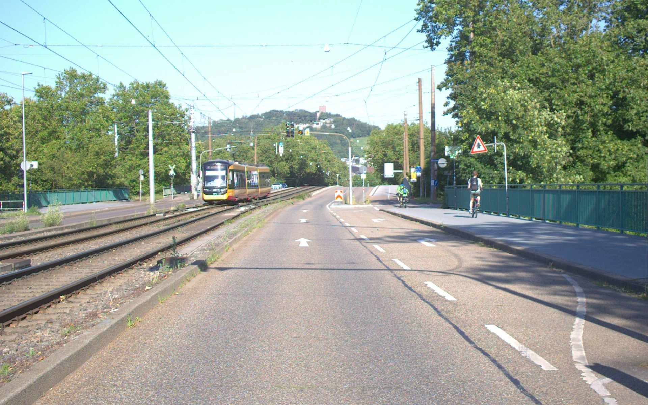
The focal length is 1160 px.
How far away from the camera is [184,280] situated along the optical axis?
1692 centimetres

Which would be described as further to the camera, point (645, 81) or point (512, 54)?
point (512, 54)

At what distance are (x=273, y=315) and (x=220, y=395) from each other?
5.23 metres

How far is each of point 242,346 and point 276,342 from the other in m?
0.45

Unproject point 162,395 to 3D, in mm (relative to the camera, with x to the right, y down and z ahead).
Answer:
(-1167, 1433, 8473)

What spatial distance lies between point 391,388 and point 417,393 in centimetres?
22

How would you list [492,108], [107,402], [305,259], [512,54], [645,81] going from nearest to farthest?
1. [107,402]
2. [305,259]
3. [492,108]
4. [645,81]
5. [512,54]

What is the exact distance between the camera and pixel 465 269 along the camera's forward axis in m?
21.9

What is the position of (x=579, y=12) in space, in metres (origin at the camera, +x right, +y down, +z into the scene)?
(15.90, -11.40, 71.24)

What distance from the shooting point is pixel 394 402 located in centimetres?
831

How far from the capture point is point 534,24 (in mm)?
68433

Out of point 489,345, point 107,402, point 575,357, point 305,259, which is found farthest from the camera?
point 305,259

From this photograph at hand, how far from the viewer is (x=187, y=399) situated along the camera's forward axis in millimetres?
8316

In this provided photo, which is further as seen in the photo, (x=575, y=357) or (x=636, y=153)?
(x=636, y=153)

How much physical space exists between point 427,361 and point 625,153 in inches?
2313

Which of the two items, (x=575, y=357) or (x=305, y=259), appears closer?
(x=575, y=357)

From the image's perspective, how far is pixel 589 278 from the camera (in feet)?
65.9

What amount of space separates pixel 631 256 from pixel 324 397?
15.6 meters

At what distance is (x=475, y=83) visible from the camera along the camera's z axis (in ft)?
225

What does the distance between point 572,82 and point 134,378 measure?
59.5 m

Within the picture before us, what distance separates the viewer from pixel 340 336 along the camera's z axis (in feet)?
38.8

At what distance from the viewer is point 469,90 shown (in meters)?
68.3

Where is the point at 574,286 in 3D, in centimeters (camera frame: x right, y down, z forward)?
(403, 139, 1840)
